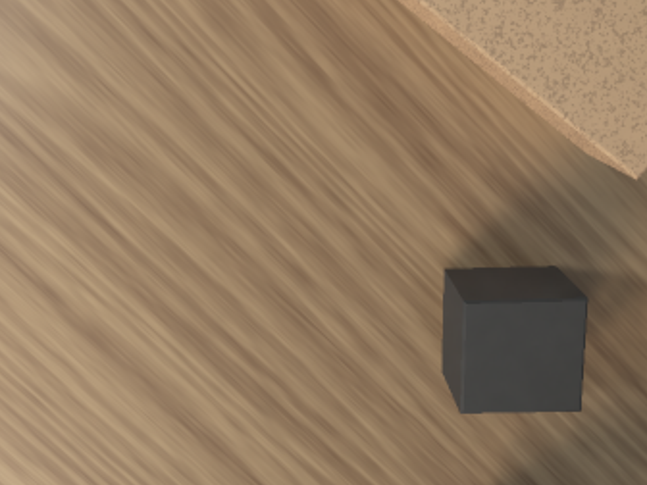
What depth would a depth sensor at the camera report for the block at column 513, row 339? 274 mm
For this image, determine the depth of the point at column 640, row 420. 319 mm
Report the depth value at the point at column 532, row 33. 245 mm
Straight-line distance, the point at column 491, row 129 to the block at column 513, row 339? 62 mm
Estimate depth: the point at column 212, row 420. 312 mm
